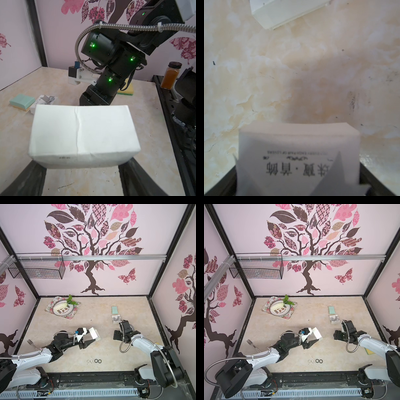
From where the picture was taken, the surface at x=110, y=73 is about 25 cm away.
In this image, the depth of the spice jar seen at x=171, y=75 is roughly 53 cm.
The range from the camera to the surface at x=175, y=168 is 29 cm.
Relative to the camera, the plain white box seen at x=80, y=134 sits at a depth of 7 cm.
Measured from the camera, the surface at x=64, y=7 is 57 cm away.
